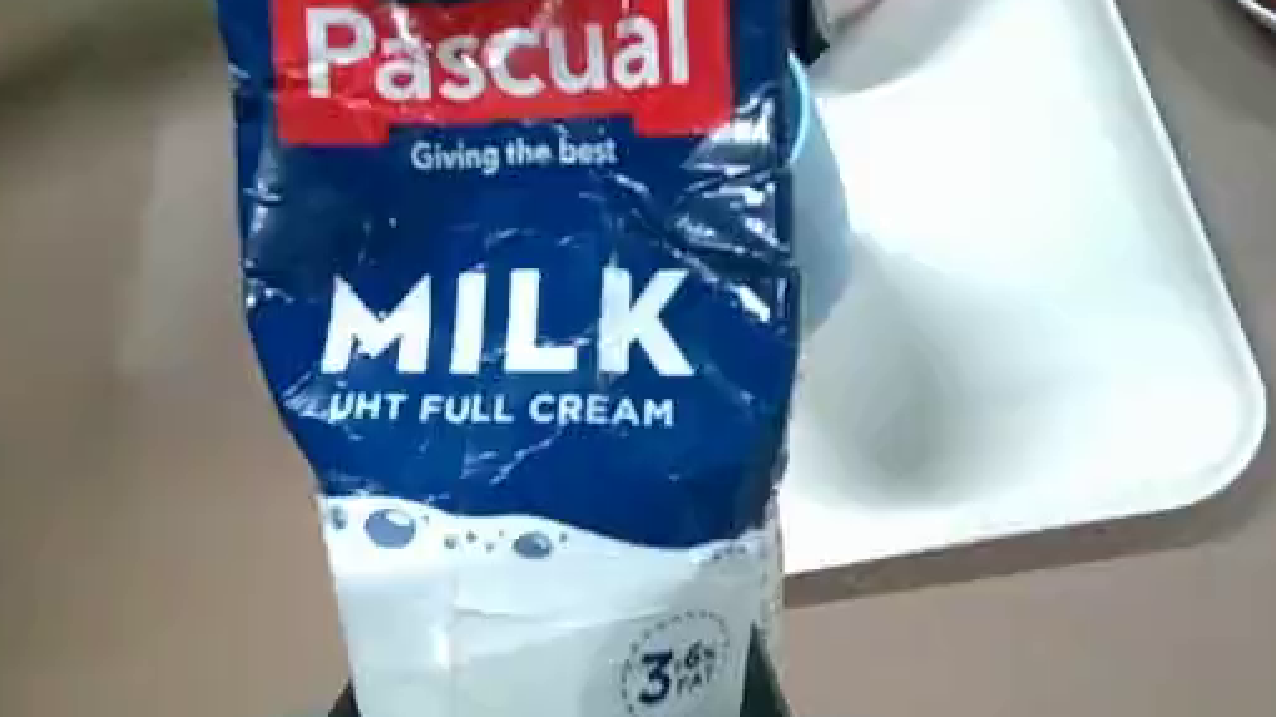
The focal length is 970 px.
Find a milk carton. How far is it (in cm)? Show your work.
Location: (530, 216)
Edge pixels: (251, 336), (797, 308)
Apparent span = √((797 − 251)² + (336 − 308)²) = 547 px
True span ≈ 5.5 cm
Distance from the camera = focal length × true span / apparent span = 970 × 5.5 / 547 = 9.8 cm
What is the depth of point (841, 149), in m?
0.39
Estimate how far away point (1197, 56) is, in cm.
34.6
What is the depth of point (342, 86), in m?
0.10
